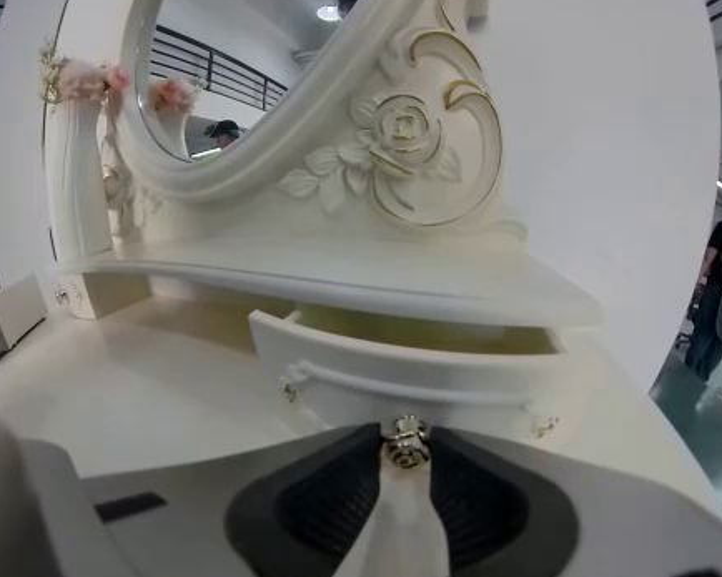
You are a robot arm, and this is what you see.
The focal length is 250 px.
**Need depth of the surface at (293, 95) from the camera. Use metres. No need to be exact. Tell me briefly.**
0.21 metres or so.

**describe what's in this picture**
A gripper with black fingertips is at the metal knob of a partly open drawer on an ornate white vanity with a mirror, carved rose trim and pink flowers.

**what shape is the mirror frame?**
It looks rounded, like an oval, though only part of it is in view.

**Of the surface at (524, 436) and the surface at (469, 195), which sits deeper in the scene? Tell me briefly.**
The surface at (469, 195), it's more distant.

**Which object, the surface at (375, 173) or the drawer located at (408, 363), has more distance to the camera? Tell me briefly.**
The surface at (375, 173).

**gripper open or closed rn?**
Mostly closed, around a metal knob

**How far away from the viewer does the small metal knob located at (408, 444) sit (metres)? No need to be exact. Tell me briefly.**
The depth is 0.10 metres.

